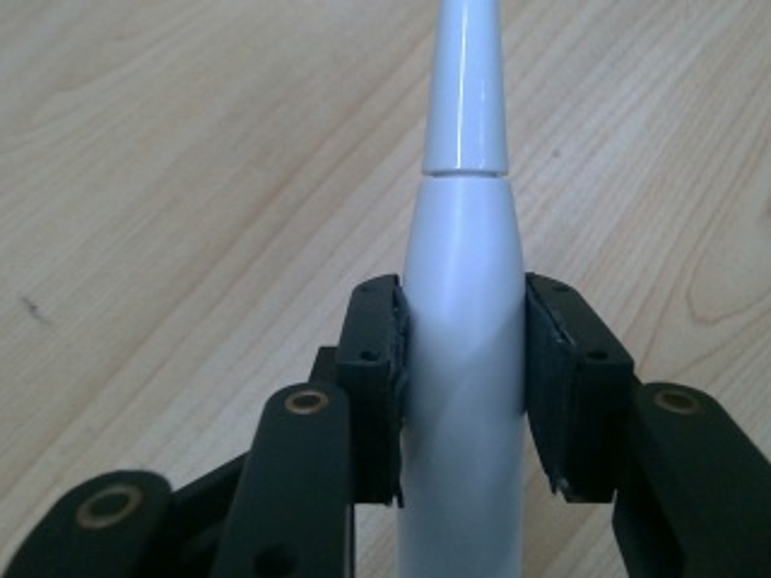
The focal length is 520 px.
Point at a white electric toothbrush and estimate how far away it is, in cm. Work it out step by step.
Position in the image: (461, 314)
Opposite edges: (403, 288), (524, 289)
Apparent size = sqrt((524 - 403)^2 + (289 - 288)^2) = 121 px
Real size: about 2.2 cm
Depth = focal length * real size / apparent size = 520 * 2.2 / 121 = 9.5 cm
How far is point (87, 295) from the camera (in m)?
0.183
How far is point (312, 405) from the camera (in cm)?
7.4
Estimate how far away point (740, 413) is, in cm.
15.0
